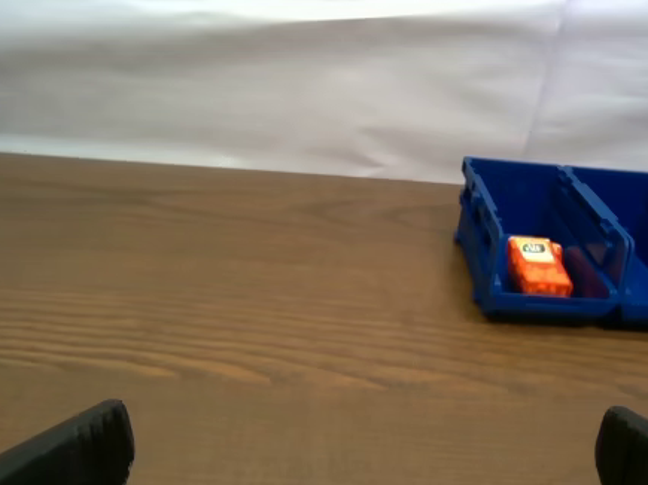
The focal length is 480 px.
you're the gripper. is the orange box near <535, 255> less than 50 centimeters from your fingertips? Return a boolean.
True

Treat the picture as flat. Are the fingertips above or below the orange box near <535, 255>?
Below

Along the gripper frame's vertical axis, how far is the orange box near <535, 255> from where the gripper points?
Down 9.8 centimeters

